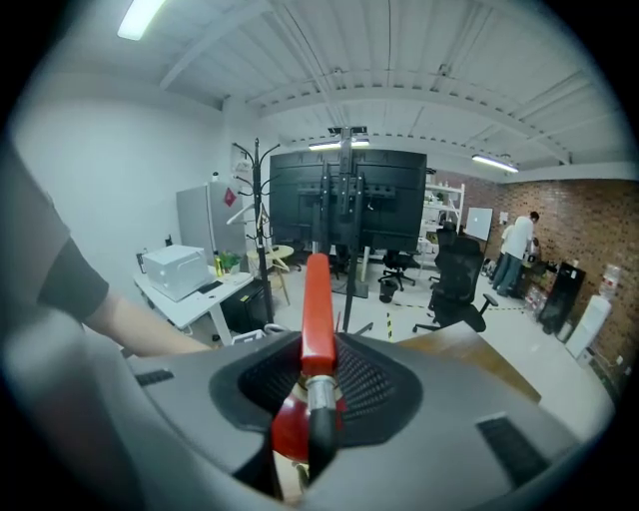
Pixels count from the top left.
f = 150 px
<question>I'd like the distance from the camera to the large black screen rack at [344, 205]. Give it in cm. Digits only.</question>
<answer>94.0</answer>
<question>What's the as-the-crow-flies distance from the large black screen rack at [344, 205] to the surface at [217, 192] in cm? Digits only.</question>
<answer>116.4</answer>
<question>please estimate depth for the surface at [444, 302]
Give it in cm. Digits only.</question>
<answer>121.5</answer>
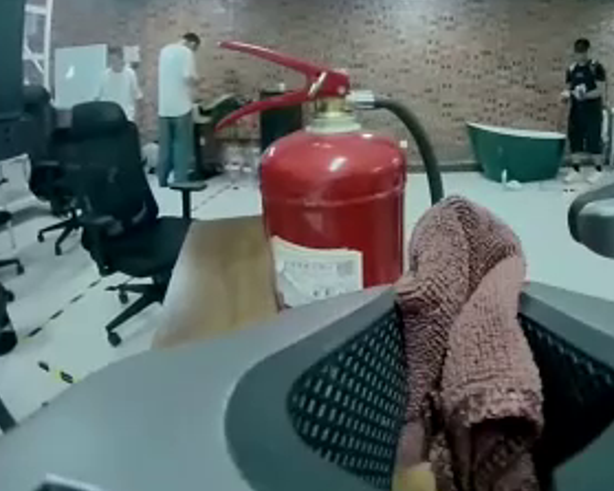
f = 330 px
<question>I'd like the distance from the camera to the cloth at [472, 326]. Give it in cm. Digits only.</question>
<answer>9.2</answer>
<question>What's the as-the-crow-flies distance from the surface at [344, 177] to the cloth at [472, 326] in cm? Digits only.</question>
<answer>16.6</answer>
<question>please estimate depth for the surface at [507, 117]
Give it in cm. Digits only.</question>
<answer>326.2</answer>
